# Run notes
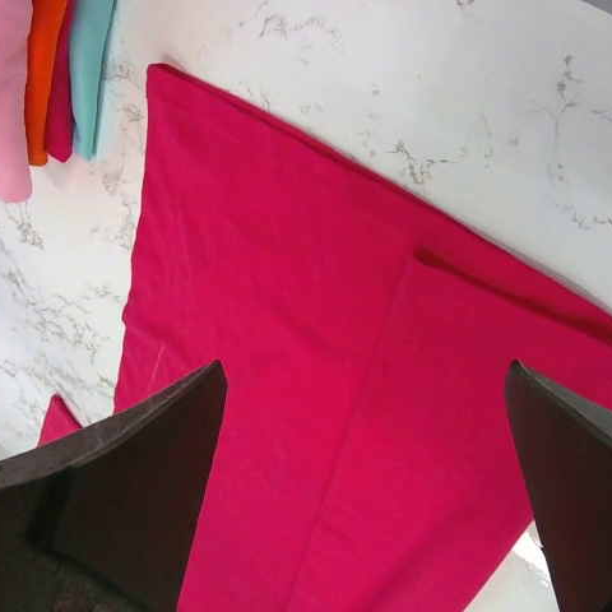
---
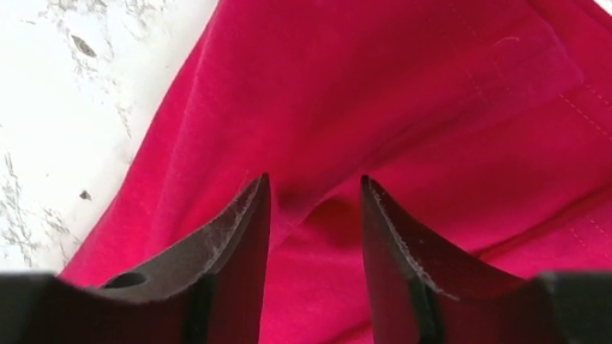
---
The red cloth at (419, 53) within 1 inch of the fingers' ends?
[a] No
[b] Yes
a
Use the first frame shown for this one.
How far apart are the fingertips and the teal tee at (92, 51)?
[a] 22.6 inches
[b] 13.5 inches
b
